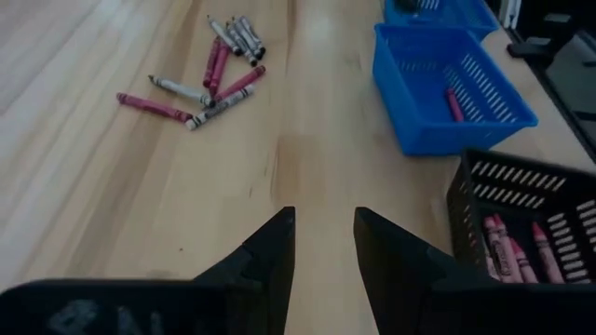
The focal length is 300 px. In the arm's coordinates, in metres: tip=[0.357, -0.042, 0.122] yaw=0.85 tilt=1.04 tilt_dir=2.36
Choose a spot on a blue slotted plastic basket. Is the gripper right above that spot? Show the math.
Blue slotted plastic basket: at (431, 59)
Going straight down, the gripper lands at: (296, 313)
Error right in the picture ~ 0.157 m
Error up in the picture ~ 0.278 m
Picture right, in the arm's axes = (cos(yaw), sin(yaw)) = (cos(0.85), sin(0.85)) = (0.660, 0.751)
Picture up, in the arm's axes = (-sin(yaw), cos(yaw)) = (-0.751, 0.660)
Move = error right * picture right + error up * picture up = 0.157 * (0.660, 0.751) + 0.278 * (-0.751, 0.660) = (-0.105, 0.301) m
New position = tip + move = (0.357, -0.042) + (-0.105, 0.301) = (0.252, 0.259) m
Distance to move = sqrt((-0.105)**2 + 0.301**2) = 0.319 m
Lined up (within 0.02 m)? 0.319 >= 0.02, so no
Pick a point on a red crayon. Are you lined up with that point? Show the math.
Red crayon: at (257, 73)
Going straight down, the gripper lands at: (296, 313)
Error right in the picture ~ -0.049 m
Error up in the picture ~ 0.243 m
Picture right, in the arm's axes = (cos(yaw), sin(yaw)) = (cos(0.85), sin(0.85)) = (0.660, 0.751)
Picture up, in the arm's axes = (-sin(yaw), cos(yaw)) = (-0.751, 0.660)
Move = error right * picture right + error up * picture up = -0.049 * (0.660, 0.751) + 0.243 * (-0.751, 0.660) = (-0.215, 0.124) m
New position = tip + move = (0.357, -0.042) + (-0.215, 0.124) = (0.142, 0.082) m
Distance to move = sqrt((-0.215)**2 + 0.124**2) = 0.248 m
Lined up (within 0.02 m)? 0.248 >= 0.02, so no
